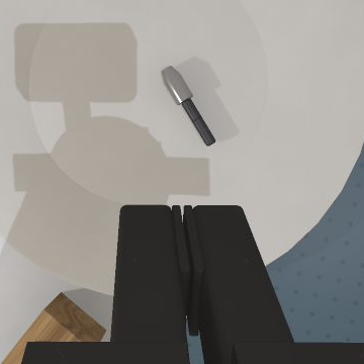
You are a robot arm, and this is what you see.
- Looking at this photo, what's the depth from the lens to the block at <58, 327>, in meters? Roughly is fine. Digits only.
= 0.26
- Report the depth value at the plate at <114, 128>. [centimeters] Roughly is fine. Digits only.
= 27
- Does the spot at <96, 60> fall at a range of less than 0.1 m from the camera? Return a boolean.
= False
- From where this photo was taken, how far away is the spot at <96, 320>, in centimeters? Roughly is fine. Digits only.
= 29
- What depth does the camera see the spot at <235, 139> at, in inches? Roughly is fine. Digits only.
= 11
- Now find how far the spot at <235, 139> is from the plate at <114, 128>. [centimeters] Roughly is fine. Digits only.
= 7
